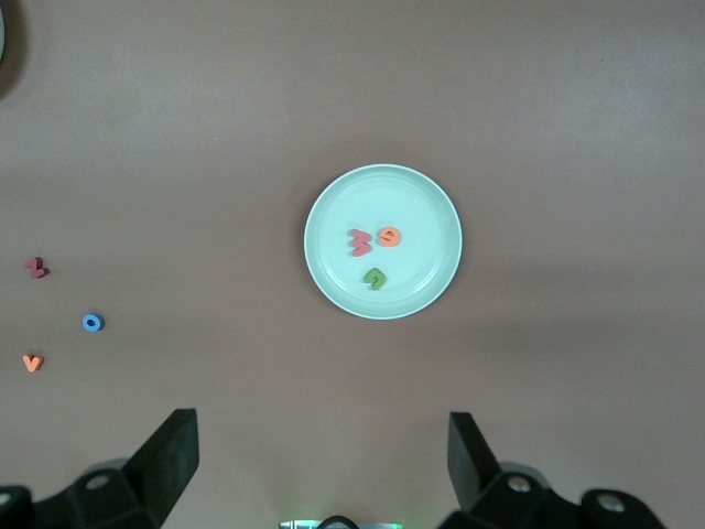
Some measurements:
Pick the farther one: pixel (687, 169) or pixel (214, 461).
Pixel (214, 461)

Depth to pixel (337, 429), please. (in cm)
62.5 cm

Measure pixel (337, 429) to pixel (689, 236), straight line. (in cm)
54.4 cm

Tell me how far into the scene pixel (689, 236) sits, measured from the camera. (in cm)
55.1 cm

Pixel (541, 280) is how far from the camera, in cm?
56.8 cm

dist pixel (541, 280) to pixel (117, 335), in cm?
59.3 cm

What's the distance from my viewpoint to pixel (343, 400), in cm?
61.5 cm

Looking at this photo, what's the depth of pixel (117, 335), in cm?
60.1 cm

